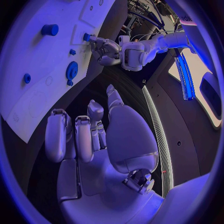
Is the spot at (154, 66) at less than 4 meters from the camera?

Yes.

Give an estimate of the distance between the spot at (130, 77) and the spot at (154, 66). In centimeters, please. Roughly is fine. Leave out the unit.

126

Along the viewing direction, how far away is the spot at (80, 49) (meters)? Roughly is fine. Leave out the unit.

0.18

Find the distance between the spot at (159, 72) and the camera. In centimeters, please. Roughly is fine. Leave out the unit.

202

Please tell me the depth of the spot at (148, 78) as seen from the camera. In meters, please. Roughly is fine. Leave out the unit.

2.55

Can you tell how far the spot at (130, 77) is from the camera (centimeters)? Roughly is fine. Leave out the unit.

259

